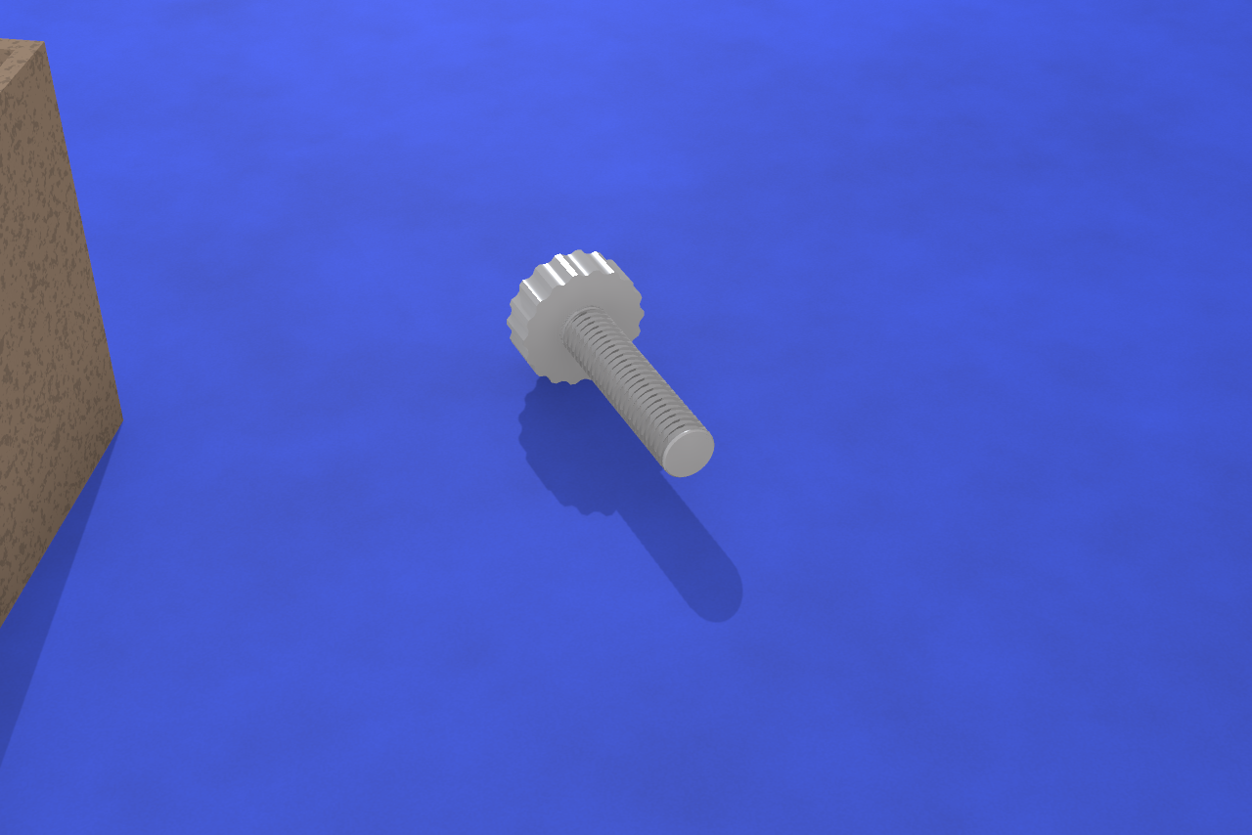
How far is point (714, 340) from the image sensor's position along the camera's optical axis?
59.0 centimetres

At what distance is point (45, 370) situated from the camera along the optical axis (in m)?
0.51

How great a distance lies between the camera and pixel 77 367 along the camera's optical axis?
1.724 ft

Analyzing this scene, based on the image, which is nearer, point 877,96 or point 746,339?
point 746,339

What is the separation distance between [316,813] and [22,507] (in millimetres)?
121

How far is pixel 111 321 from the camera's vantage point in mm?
600

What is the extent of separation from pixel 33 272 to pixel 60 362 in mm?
30

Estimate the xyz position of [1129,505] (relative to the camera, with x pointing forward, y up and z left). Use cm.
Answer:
(52.7, -2.4, -13.6)

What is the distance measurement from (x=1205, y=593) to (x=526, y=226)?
255mm

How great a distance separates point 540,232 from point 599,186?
0.04 meters

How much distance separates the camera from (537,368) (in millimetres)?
562

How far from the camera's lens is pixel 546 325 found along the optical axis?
0.56m

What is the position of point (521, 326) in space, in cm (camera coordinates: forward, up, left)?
(55.7, 2.6, 3.0)

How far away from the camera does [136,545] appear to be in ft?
1.70

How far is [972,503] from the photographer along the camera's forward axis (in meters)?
0.53

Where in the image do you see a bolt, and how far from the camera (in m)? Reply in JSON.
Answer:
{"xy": [593, 340], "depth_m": 0.548}

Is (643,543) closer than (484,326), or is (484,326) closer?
(643,543)

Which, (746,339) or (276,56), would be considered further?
(276,56)
